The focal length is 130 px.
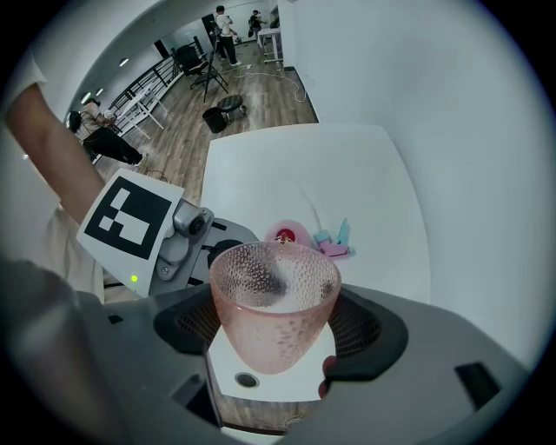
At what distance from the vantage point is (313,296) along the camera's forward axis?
9.2 cm

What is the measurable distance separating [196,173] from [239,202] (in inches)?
52.25

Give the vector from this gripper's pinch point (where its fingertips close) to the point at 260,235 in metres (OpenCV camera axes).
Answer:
(-0.029, -0.018, 0.188)

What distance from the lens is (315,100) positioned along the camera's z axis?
1050 mm

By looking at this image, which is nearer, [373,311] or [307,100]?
[373,311]

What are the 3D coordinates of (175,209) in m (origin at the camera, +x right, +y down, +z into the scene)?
(-0.074, -0.008, 0.083)

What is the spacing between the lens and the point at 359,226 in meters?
0.28

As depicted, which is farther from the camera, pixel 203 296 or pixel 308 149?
pixel 308 149

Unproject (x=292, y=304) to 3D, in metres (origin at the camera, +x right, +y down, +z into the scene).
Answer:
(0.014, 0.073, 0.101)

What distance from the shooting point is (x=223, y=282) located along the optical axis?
79 millimetres

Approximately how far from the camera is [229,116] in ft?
4.68

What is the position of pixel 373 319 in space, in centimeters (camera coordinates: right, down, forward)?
(4.3, 4.4, 4.2)

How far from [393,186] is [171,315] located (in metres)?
0.47

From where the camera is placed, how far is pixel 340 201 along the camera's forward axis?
295 mm

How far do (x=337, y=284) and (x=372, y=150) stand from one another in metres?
0.43

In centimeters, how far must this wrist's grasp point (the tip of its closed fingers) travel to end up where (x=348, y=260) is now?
23.3

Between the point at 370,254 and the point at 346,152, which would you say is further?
the point at 346,152

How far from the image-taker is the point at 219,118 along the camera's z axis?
1.27 metres

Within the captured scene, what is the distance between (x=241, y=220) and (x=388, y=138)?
1.769ft

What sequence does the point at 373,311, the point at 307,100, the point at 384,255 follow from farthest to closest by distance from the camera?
1. the point at 307,100
2. the point at 384,255
3. the point at 373,311

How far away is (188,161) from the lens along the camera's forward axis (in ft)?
4.42

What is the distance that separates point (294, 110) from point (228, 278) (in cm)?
191.2

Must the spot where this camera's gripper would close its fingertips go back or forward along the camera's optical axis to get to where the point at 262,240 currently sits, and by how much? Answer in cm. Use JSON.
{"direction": "forward", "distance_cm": 18.5}

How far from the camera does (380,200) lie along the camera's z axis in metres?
0.28

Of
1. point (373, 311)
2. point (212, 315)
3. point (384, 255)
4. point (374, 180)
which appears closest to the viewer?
point (373, 311)

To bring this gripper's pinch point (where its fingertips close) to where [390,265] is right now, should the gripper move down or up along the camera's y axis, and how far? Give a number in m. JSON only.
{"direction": "down", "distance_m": 0.058}

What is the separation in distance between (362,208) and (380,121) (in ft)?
1.47
